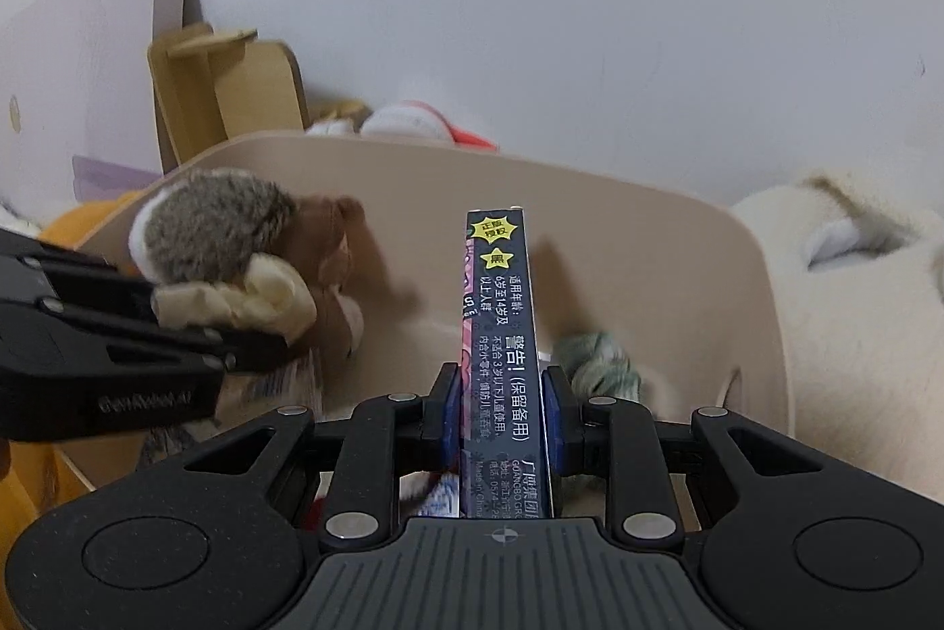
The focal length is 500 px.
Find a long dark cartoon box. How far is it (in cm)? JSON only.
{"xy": [502, 329], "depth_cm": 13.8}
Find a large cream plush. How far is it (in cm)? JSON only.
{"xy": [897, 329], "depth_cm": 14.2}
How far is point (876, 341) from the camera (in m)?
0.145
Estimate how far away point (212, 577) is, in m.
0.039
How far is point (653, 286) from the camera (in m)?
0.238
